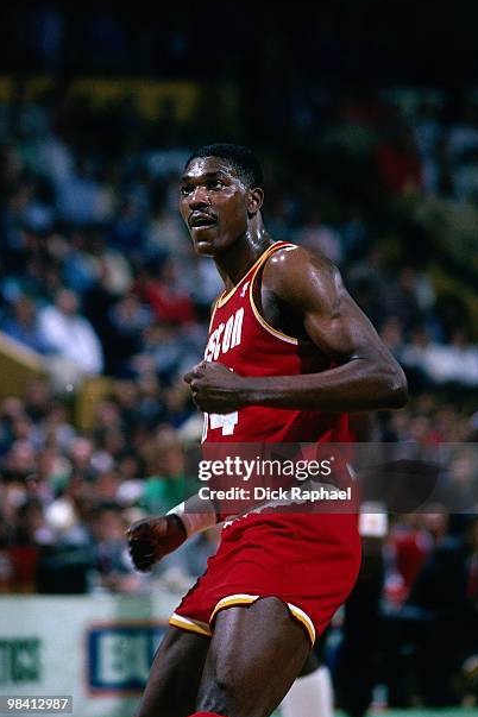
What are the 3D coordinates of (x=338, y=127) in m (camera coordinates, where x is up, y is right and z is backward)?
(2.90, 1.25, -34.87)

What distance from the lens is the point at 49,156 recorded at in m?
28.8

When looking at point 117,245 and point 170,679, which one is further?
point 117,245

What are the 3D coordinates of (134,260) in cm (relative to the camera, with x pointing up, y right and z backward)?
(95, -101, -2702)

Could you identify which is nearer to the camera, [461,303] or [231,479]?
[231,479]

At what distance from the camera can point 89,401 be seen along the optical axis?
2388 centimetres

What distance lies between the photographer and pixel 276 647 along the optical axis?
769 cm

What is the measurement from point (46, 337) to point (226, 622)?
16424mm

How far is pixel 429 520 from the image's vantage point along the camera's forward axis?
67.8ft

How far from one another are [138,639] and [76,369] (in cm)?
775

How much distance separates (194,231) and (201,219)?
0.16ft

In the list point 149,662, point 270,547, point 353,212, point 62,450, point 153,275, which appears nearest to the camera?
point 270,547

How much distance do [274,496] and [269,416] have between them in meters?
0.25

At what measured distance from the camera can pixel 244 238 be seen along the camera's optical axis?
8.87 meters

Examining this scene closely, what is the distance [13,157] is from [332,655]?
38.2 ft

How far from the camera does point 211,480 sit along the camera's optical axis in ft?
29.2

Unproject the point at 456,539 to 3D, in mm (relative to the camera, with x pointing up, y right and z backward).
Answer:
(-1229, 1476, -18844)

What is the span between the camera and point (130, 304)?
82.3 ft

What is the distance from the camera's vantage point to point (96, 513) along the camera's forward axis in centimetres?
1811

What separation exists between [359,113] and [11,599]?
20.0m

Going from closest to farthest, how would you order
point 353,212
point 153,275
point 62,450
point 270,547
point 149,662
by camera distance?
point 270,547
point 149,662
point 62,450
point 153,275
point 353,212

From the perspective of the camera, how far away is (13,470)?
1936 centimetres

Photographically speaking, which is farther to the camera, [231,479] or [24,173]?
[24,173]
